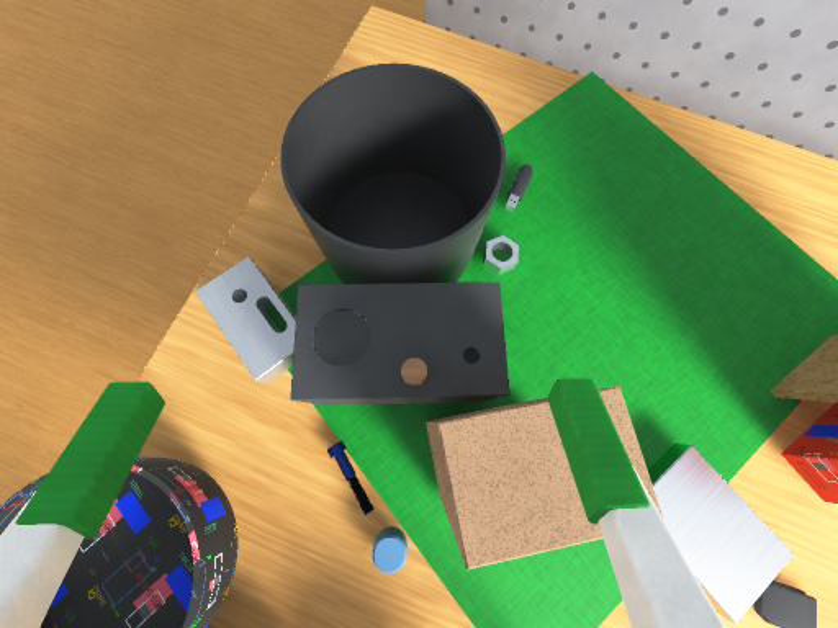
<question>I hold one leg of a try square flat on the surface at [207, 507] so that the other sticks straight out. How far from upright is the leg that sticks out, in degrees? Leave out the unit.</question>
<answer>88</answer>
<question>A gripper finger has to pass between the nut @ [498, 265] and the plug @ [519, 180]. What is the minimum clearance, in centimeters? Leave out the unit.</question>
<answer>3.1</answer>
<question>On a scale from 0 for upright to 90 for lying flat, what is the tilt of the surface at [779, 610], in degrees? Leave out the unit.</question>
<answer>89</answer>
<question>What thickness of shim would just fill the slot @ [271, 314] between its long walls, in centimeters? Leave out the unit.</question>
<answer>1.1</answer>
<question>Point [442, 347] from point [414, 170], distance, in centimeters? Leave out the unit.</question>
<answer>18.4</answer>
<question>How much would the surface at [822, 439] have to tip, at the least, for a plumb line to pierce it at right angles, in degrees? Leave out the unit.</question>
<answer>90</answer>
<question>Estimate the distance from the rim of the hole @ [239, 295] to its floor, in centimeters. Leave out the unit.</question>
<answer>1.7</answer>
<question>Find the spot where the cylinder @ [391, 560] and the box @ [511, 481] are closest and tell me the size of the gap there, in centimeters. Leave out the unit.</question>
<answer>3.4</answer>
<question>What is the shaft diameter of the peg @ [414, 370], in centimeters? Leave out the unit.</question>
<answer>1.4</answer>
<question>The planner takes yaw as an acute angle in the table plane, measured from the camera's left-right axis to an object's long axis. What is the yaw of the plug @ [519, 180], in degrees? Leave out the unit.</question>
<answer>66</answer>
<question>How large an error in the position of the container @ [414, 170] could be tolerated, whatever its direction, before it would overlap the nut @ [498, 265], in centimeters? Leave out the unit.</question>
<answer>0.9</answer>
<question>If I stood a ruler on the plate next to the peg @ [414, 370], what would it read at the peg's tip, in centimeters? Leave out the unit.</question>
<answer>0.7</answer>
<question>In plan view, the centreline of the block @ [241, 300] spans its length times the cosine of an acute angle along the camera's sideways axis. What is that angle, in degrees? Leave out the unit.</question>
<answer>51</answer>
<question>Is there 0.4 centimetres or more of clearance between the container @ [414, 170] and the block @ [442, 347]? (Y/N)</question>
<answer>Y</answer>
